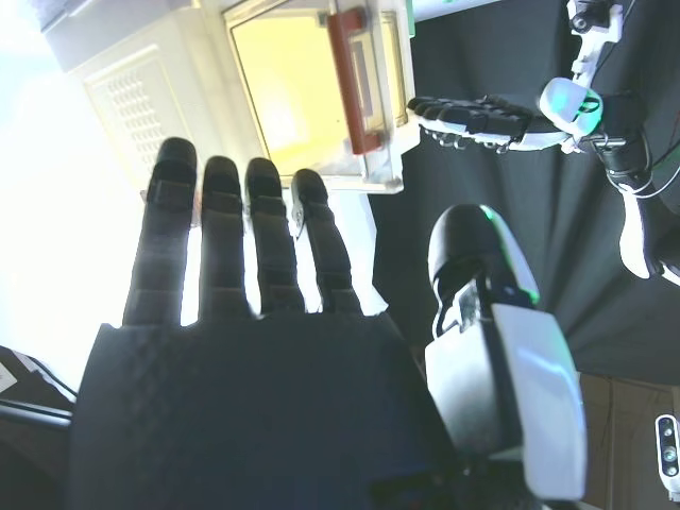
Operator: What is the distance between pixel (381, 133) and pixel (58, 38), measured point to point?
(A) 38.7 centimetres (B) 63.8 centimetres (C) 105.4 centimetres (D) 23.4 centimetres
Robot: D
Operator: Guess how far pixel (381, 133) is from the lens.
(A) 12.8 centimetres (B) 20.7 centimetres (C) 7.9 centimetres
Robot: B
Operator: What's the z-distance of pixel (58, 38) from the camera?
(A) 13.4 centimetres (B) 21.8 centimetres
Robot: B
Operator: Give me the depth of pixel (203, 145).
(A) 41.4 centimetres (B) 20.7 centimetres
Robot: B
